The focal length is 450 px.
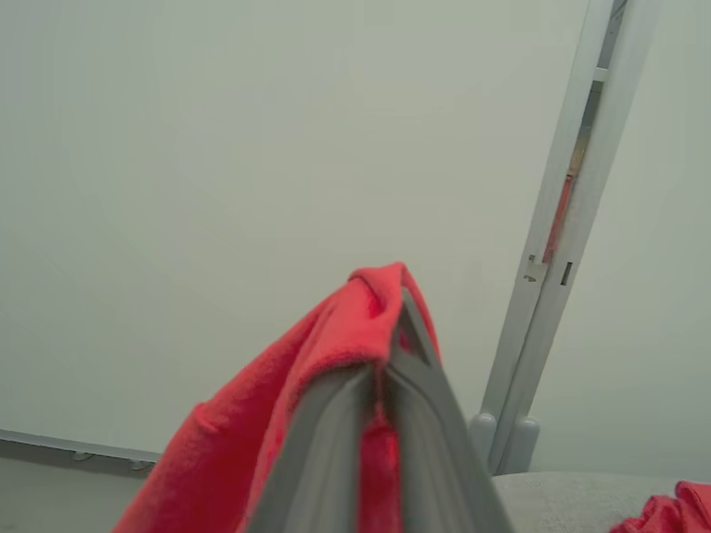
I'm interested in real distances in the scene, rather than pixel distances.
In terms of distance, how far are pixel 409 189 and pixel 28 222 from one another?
49.4cm

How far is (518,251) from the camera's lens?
0.593m

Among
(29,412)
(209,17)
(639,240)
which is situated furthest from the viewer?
(29,412)

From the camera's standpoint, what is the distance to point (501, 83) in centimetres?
52.2

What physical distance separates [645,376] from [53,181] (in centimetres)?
84.3

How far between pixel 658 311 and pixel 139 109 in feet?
2.371

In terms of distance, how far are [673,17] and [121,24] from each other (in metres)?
0.619

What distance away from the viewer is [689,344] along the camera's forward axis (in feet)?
2.029

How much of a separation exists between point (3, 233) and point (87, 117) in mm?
201

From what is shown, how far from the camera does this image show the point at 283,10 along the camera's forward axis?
48.8cm

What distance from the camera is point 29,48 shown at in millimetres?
503

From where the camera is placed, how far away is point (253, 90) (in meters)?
0.522

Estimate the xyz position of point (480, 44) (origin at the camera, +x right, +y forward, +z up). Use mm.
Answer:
(144, 506, 255)

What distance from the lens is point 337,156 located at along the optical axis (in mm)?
552

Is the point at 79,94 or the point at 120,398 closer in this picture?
the point at 79,94

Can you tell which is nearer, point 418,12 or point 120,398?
point 418,12

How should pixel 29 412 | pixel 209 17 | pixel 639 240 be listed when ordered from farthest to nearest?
1. pixel 29 412
2. pixel 639 240
3. pixel 209 17

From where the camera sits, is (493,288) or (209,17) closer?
(209,17)

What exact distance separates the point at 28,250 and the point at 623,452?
0.897m

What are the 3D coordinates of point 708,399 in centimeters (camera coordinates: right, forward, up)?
(51.9, 64.2, -19.5)

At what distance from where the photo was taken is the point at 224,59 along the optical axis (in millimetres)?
509

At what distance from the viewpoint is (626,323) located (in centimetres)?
61.5

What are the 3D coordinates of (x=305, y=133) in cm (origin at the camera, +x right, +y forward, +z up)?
(-6.0, 54.2, 16.2)
